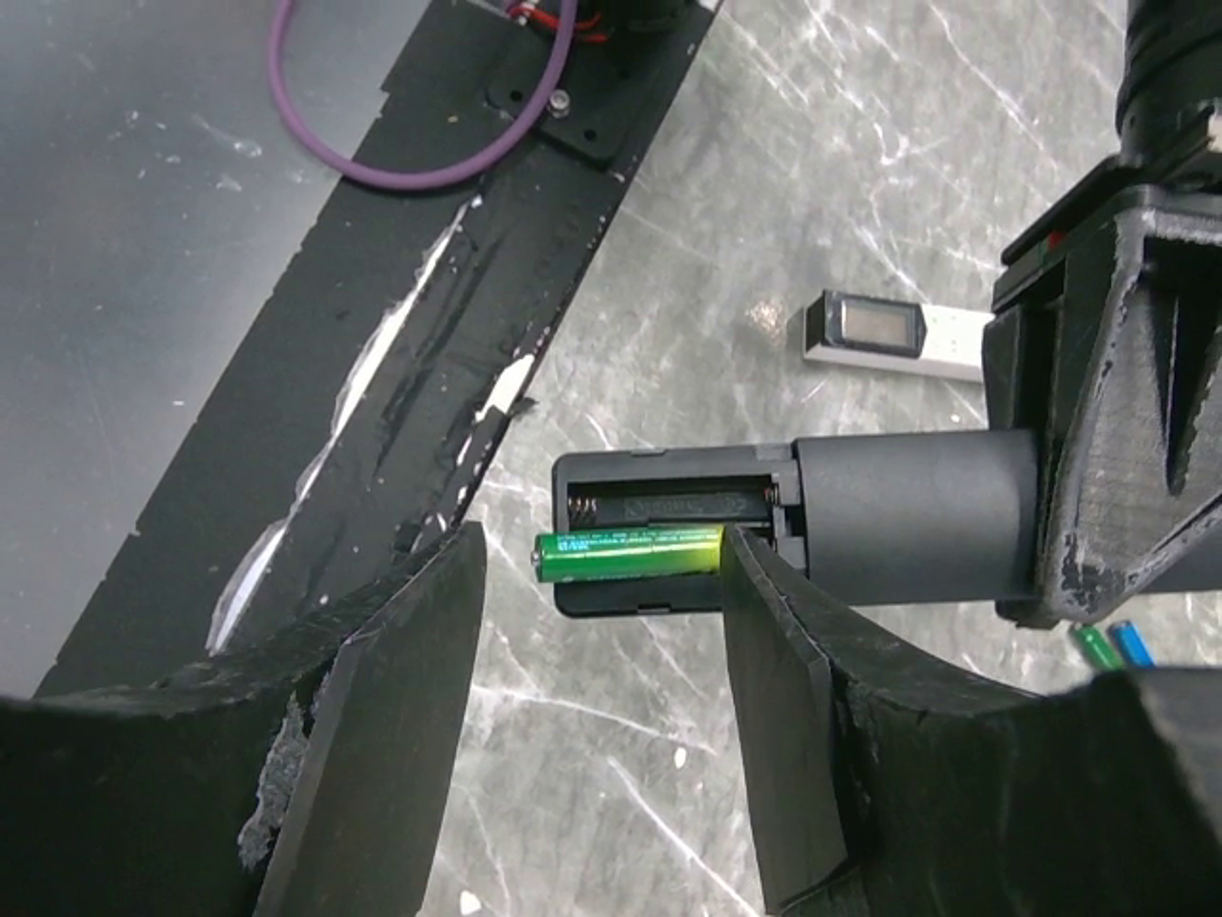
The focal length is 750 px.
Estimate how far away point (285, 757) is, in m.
0.066
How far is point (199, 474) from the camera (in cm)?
31.5
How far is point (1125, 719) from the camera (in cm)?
3.3
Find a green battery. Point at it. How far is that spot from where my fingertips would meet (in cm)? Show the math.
Where the fingertips would meet: pixel (597, 548), depth ≈ 14.9 cm
Green battery: pixel (631, 553), depth ≈ 15.9 cm
Forward = object depth - fingertip depth = 15.9 - 14.9 = 1.0 cm
Right of the fingertips ≈ 0.7 cm
Down from the fingertips ≈ 0.2 cm
Total distance = sqrt(forward^2 + right^2 + down^2) = sqrt(1.0^2 + 0.7^2 + 0.2^2) = 1.2 cm
